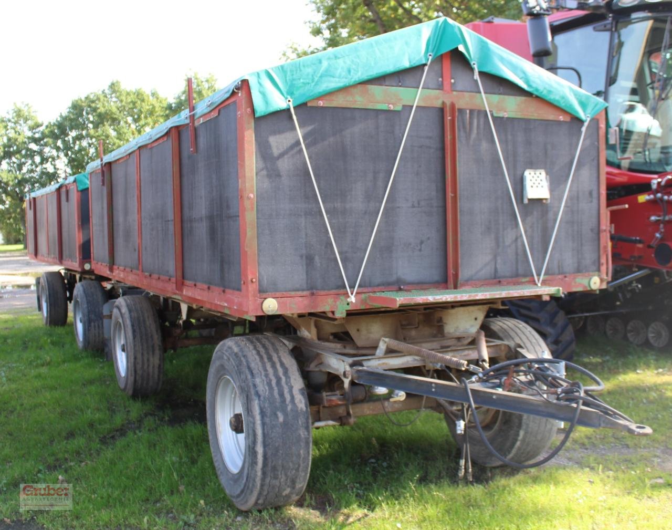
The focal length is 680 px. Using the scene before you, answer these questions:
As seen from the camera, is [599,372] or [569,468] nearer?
[569,468]

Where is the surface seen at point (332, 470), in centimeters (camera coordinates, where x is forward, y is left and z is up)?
(484, 2, -146)

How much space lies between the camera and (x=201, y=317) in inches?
242

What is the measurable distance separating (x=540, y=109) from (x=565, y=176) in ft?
1.64

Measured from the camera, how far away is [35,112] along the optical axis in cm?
5428

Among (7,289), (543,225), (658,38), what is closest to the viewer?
(543,225)

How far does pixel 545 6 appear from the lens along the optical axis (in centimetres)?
570

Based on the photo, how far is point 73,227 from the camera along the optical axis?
1083cm

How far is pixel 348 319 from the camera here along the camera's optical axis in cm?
438

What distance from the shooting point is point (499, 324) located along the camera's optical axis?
510 cm

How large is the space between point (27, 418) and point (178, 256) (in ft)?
7.97

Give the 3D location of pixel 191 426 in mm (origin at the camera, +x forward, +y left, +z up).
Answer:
(5891, 1256, -1400)

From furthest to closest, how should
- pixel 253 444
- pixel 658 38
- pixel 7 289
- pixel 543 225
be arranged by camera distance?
1. pixel 7 289
2. pixel 658 38
3. pixel 543 225
4. pixel 253 444

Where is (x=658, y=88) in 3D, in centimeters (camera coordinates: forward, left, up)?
(740, -351, 192)

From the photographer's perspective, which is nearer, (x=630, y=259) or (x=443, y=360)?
(x=443, y=360)

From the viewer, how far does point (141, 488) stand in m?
4.61

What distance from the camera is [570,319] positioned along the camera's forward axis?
9102mm

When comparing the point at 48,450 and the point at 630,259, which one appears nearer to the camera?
the point at 48,450

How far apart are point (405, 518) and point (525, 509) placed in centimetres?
74

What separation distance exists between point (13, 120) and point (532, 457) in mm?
56725

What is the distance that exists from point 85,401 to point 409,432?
335cm

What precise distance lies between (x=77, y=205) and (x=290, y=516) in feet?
24.4

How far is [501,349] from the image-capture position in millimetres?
4805
